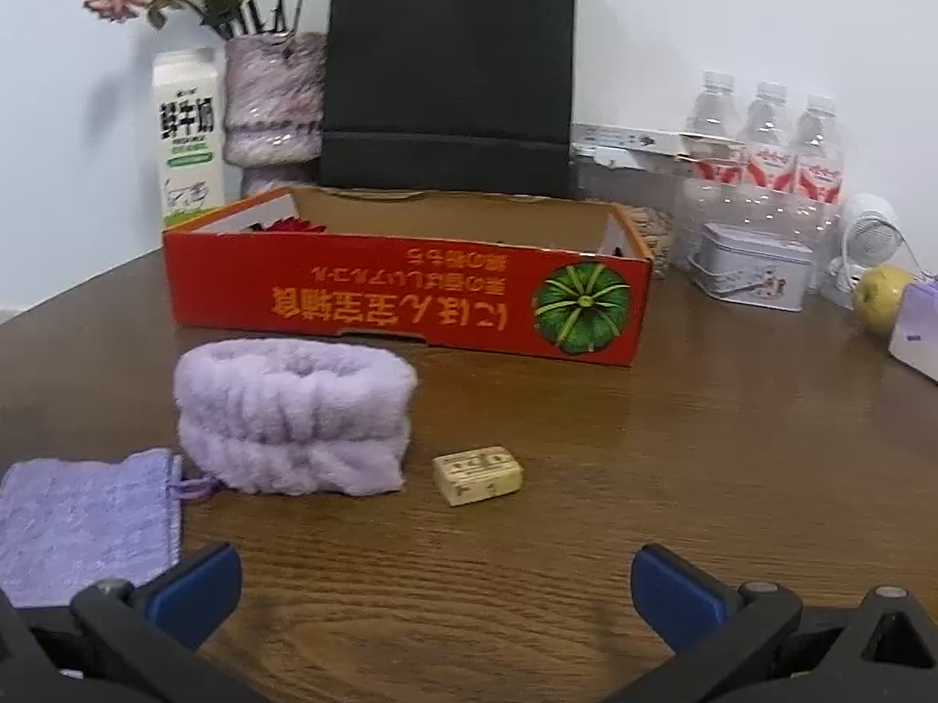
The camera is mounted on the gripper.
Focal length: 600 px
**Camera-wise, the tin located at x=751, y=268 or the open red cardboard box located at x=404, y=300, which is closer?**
I'd say the open red cardboard box.

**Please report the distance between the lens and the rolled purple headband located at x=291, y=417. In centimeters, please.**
It's roughly 21.2 cm from the lens.

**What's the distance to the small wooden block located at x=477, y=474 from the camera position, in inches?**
About 9.4 in from the camera.

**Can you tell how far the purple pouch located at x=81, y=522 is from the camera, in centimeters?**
Estimated at 20.5 cm.

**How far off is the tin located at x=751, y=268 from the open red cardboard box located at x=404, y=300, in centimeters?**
approx 34.1 cm

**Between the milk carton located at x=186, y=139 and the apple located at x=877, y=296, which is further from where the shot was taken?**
I'd go with the milk carton.

